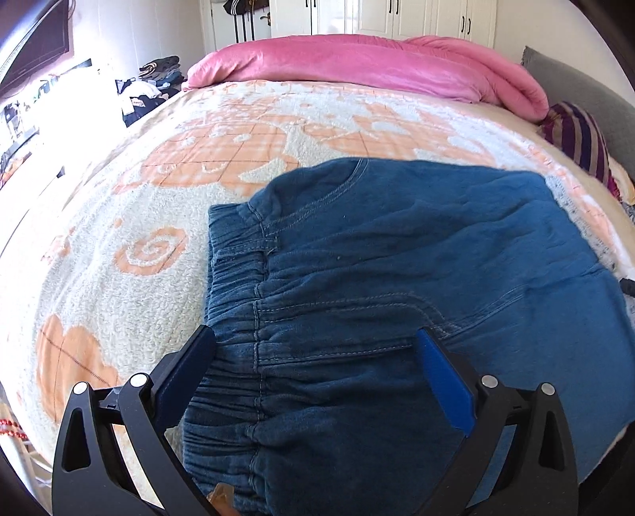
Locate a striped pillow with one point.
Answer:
[579, 135]

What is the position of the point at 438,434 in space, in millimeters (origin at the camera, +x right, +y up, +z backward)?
(55, -77, -78)

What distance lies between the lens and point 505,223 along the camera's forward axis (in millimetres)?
171

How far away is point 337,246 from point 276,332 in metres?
0.061

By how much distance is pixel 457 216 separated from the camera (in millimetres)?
163

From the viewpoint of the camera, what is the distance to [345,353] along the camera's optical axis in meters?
0.103

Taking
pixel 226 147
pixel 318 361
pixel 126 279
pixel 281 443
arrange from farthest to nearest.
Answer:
1. pixel 226 147
2. pixel 126 279
3. pixel 318 361
4. pixel 281 443

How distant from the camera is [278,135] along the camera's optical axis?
0.932 ft

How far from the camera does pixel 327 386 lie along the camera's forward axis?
92mm

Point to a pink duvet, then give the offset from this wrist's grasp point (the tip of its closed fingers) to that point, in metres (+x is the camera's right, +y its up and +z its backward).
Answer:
(357, 63), offset (0.123, 0.613, -0.400)

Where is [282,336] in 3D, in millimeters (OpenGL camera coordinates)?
(-15, -34, -106)

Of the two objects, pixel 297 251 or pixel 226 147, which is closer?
pixel 297 251

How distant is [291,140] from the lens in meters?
0.273

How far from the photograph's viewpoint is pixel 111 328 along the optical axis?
0.118 meters

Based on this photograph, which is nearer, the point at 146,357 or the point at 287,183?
the point at 146,357

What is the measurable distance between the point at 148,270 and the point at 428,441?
0.665ft

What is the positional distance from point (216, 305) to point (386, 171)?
16.3cm

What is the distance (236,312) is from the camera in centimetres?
11.3

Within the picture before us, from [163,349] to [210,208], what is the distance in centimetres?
10.1

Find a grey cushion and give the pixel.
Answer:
(575,79)
